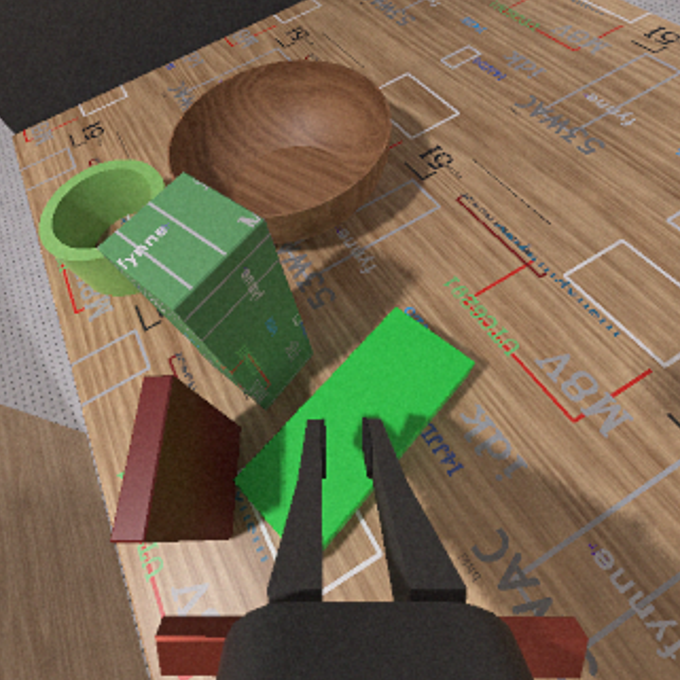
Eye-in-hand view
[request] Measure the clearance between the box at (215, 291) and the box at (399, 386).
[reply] Around 2.2 cm
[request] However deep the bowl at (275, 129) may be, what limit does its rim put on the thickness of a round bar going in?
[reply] Around 15.5 cm
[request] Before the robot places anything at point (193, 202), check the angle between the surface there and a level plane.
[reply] Around 0°
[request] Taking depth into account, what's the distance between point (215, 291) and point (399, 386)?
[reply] Around 12.4 cm
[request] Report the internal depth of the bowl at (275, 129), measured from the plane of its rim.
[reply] Around 5.6 cm
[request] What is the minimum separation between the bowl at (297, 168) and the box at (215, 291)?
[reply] Around 3.6 cm
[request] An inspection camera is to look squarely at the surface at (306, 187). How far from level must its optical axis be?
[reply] Around 90°
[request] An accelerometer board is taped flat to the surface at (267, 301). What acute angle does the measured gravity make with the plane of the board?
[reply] Around 0°
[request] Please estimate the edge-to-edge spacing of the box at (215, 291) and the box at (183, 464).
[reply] Around 1.7 cm
